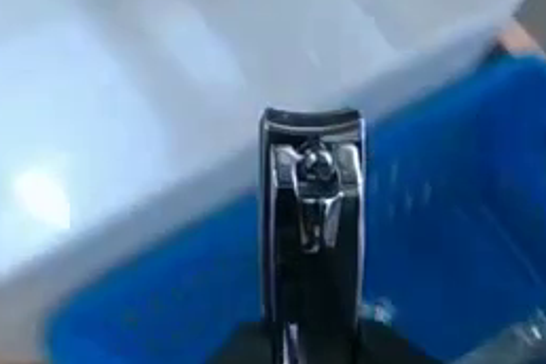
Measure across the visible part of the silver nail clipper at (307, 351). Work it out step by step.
Physical size: about 1.1 cm
Opposite edges: (274, 351), (354, 351)
Size in pixels = 354 - 274 = 80 px
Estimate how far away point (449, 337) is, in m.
0.211
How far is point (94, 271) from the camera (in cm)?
16.5
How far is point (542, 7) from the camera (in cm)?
129.7
